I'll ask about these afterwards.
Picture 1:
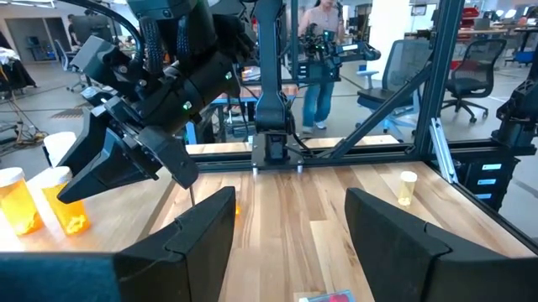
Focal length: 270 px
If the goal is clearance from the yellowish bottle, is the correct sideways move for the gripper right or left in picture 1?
right
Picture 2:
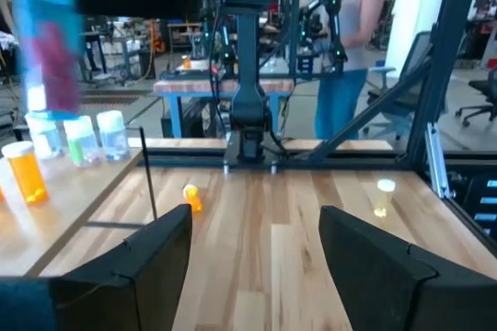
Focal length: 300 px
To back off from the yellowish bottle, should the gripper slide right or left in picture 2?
right
